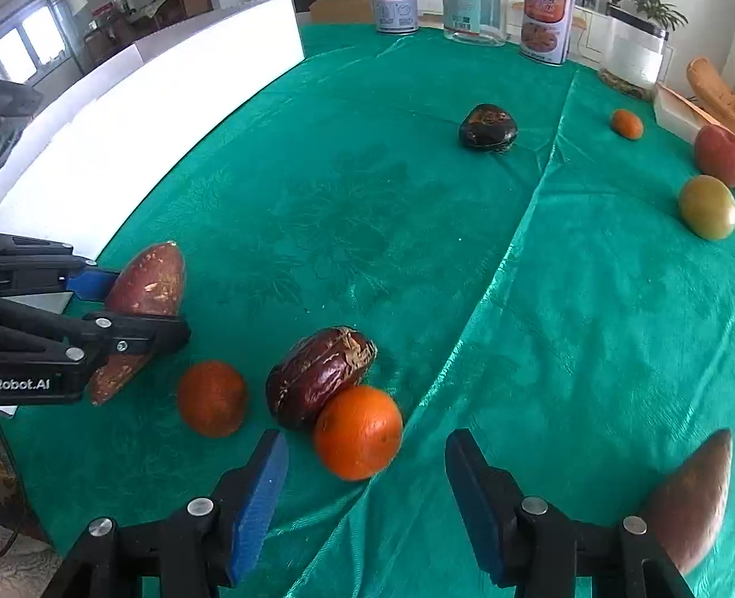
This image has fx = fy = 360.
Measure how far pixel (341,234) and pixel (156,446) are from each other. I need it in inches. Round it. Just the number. 6
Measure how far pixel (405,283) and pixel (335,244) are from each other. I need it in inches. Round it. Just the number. 2
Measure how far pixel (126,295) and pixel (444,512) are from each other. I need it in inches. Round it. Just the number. 6
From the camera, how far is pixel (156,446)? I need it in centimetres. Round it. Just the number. 13
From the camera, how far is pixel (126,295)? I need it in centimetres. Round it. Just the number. 14
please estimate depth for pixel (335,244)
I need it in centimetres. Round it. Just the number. 19
